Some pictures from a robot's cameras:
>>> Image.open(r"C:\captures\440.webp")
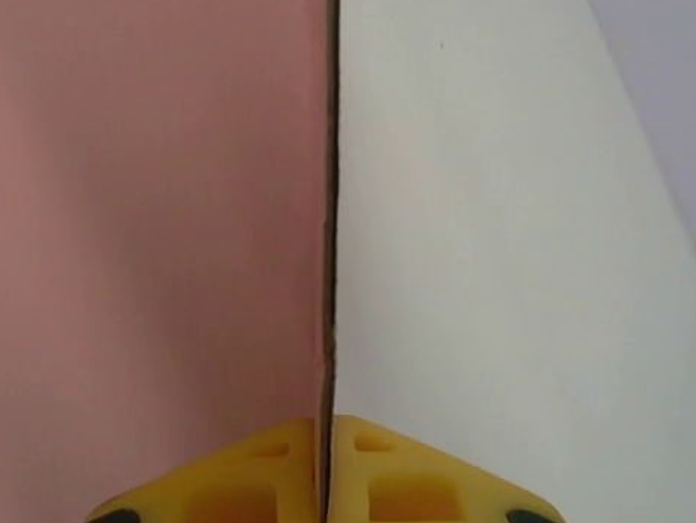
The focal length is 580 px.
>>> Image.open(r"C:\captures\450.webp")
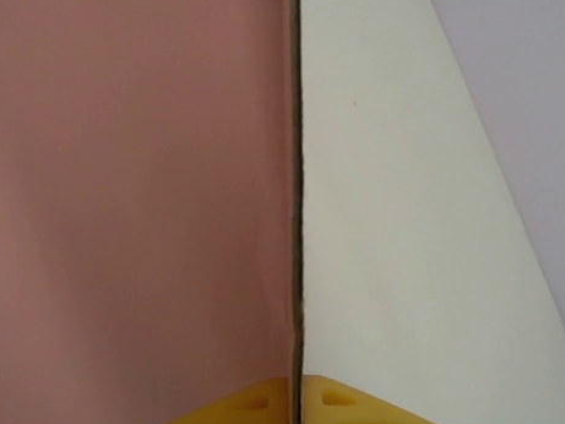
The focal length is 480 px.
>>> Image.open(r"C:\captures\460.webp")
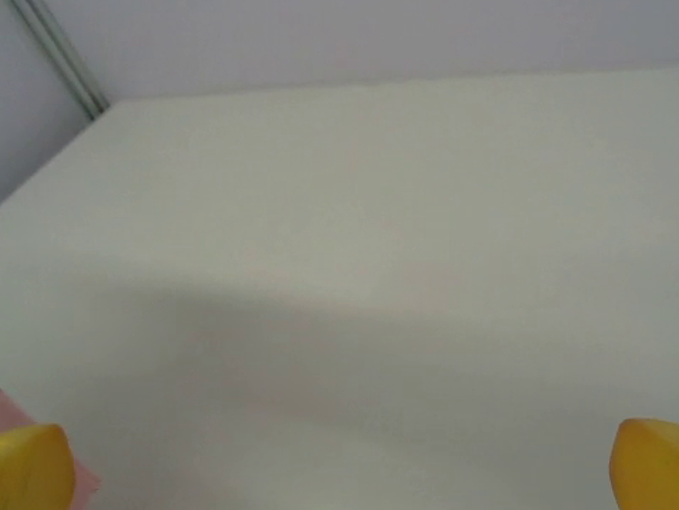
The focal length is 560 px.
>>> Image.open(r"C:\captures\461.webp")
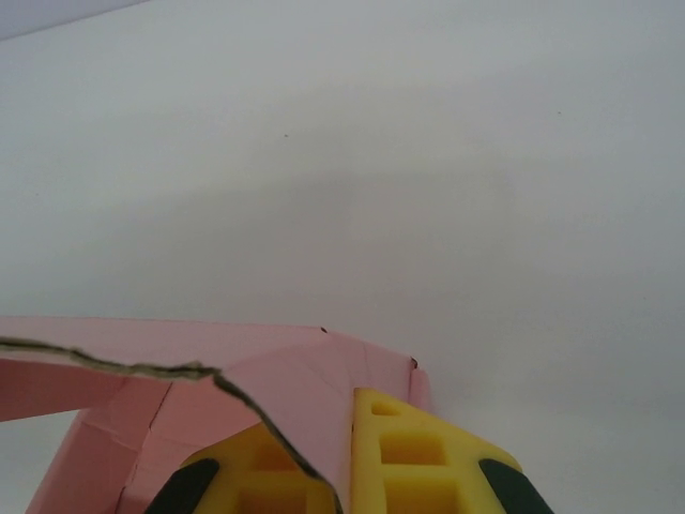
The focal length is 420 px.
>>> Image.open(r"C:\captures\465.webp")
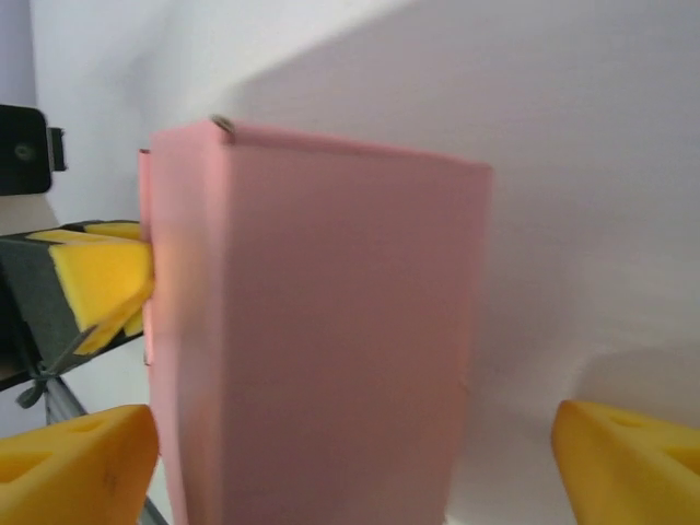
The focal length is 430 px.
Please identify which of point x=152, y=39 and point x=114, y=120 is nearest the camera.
point x=152, y=39

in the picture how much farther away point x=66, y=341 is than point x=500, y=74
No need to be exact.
around 5 centimetres

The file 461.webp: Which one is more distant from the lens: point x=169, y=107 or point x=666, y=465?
point x=169, y=107

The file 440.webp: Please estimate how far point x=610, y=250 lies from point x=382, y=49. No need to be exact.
around 22 centimetres

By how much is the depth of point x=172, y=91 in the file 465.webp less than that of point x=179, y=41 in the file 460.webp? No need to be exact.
48 centimetres

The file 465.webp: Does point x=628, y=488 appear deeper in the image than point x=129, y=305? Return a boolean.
false

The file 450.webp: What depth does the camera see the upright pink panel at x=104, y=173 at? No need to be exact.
around 13 centimetres

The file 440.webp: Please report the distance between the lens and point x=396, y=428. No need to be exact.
around 26 centimetres

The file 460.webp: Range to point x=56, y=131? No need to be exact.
around 84 centimetres

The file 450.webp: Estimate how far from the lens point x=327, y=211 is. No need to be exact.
around 31 centimetres

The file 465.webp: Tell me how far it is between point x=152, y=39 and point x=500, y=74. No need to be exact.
around 24 centimetres

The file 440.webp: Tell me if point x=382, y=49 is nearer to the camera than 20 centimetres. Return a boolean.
false

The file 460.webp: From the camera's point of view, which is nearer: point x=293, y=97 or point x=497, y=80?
point x=497, y=80

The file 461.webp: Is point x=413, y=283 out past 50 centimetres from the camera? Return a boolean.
false

